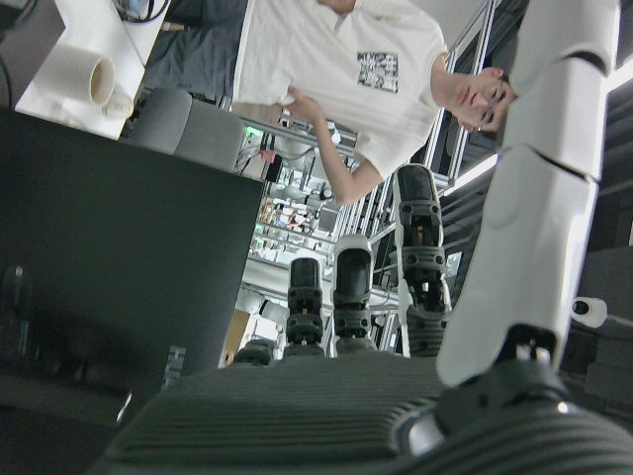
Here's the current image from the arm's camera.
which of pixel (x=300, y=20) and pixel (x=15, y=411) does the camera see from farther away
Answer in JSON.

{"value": "pixel (x=300, y=20)"}

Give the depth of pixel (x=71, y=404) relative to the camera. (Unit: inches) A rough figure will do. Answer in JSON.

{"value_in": 18}

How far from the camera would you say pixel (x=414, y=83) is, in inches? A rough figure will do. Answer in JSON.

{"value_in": 52}

